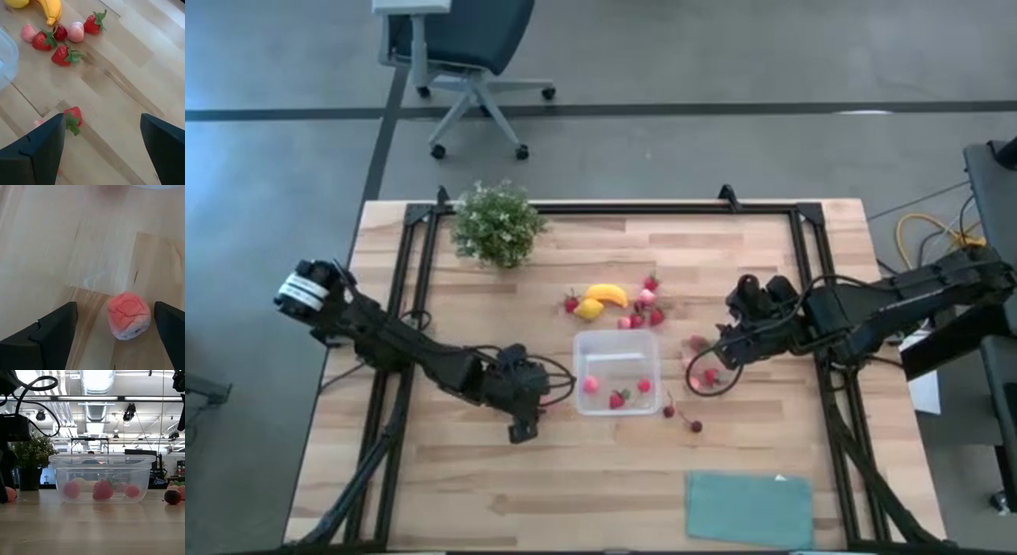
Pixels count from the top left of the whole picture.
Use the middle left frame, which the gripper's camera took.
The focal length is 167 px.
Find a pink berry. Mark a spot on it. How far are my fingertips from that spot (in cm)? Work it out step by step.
Where the fingertips would meet: at (115, 308), depth ≈ 11.0 cm
Pink berry: at (129, 315), depth ≈ 9.0 cm
Forward = object depth - fingertip depth = 9.0 - 11.0 = -2.0 cm
Right of the fingertips ≈ 0.6 cm
Down from the fingertips ≈ 0.1 cm
Straight-line distance = sqrt(forward^2 + right^2 + down^2) = sqrt((-2.0)^2 + 0.6^2 + 0.1^2) = 2.1 cm
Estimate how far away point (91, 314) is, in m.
0.109
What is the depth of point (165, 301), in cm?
11.2
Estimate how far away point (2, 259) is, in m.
0.112
